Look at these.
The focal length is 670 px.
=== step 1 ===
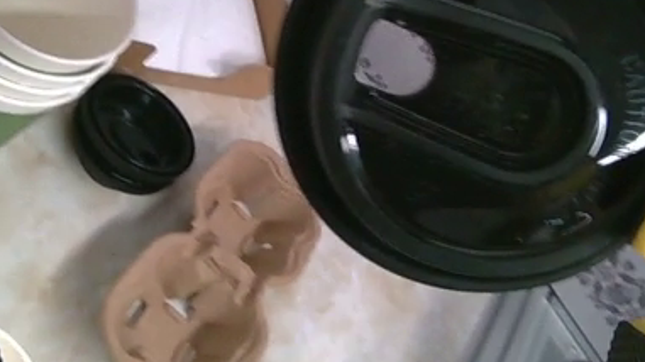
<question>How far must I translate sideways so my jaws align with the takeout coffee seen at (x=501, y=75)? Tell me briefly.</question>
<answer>Around 3.8 cm to the right.</answer>
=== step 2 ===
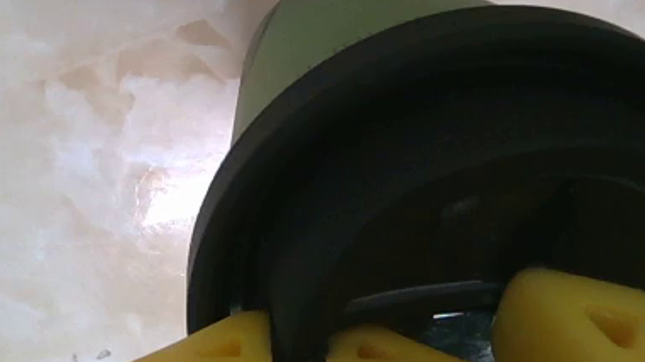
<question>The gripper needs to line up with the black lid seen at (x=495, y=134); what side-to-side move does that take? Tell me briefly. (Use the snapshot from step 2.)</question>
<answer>About 2.2 cm to the right.</answer>
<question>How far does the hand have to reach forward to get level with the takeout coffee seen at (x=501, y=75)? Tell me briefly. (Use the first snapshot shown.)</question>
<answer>Roughly 4.8 cm ahead of the tips.</answer>
